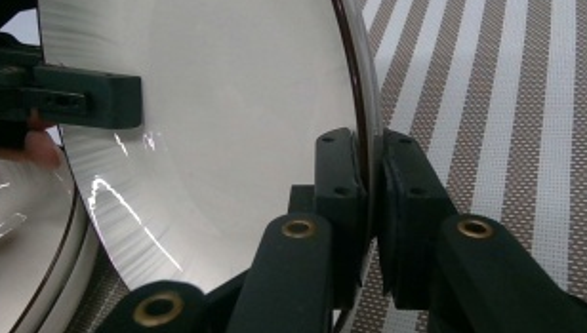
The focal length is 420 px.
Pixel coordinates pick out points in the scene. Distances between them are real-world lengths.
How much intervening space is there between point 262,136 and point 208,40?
0.148 ft

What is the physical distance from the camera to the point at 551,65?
17.9 cm

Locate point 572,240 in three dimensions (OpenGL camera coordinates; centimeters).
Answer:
(9.6, -2.6, -13.5)

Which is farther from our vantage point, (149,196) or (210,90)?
(149,196)

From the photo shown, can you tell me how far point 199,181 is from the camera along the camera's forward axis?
0.181 meters

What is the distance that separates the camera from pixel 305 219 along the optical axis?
0.074 metres

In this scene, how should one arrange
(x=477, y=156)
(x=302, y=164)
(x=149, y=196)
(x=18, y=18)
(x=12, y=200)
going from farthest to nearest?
1. (x=18, y=18)
2. (x=12, y=200)
3. (x=149, y=196)
4. (x=477, y=156)
5. (x=302, y=164)

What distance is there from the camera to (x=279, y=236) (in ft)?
0.230

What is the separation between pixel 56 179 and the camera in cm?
26.0

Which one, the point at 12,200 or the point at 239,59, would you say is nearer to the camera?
the point at 239,59

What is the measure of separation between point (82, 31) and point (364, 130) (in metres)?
0.157

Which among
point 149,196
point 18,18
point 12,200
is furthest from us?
point 18,18

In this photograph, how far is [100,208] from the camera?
0.196 m

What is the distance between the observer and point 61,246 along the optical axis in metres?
0.191

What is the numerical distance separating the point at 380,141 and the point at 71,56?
161mm

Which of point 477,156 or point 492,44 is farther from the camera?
point 492,44

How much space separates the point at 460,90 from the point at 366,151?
0.420 ft

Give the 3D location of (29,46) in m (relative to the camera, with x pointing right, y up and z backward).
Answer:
(-0.133, 0.061, -0.219)

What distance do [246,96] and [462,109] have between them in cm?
10.1

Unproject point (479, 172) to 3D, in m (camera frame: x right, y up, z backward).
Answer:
(0.077, -0.002, -0.165)

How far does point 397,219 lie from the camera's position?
7.7 cm

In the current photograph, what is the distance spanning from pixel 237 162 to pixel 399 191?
98 mm

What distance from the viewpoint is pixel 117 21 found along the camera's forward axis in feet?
0.613
